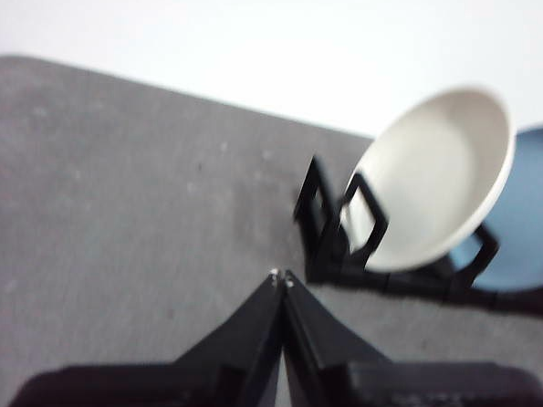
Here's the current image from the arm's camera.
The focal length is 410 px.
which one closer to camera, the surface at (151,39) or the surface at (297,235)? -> the surface at (297,235)
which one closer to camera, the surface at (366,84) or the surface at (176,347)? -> the surface at (176,347)
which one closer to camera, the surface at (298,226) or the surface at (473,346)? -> the surface at (473,346)
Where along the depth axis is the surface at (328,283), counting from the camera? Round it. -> approx. 0.40 m
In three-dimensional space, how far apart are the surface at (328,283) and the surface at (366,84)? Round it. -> approx. 0.50 m
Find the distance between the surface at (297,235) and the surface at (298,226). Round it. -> approx. 0.02 m
